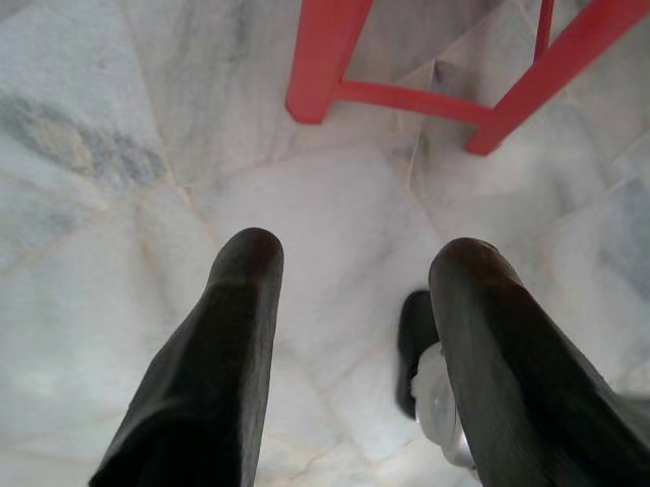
Prompt: Let me know the depth of point (123,231). [cm] No need to be exact. Format: JSON
Response: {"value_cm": 64}

Prompt: I'd like the distance from the camera to point (59,211). [cm] No need to be exact. Format: JSON
Response: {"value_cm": 63}

Prompt: At what distance from the camera does point (91,352) appear in cm? No need to be exact. Format: JSON
Response: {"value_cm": 63}

Prompt: In this picture, how far from the camera is point (24,163) in cm? No need to be exact. Format: JSON
Response: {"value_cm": 63}

Prompt: dist point (27,349) to point (123,231) in cm? No need to be exact. Format: JSON
Response: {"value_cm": 23}

Prompt: What distance separates point (254,190) from point (24,163) in cm? No need to be exact. Format: JSON
Response: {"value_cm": 35}

Prompt: distance from camera to point (27,349) in cm? No need to be exact. Format: JSON
Response: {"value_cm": 63}

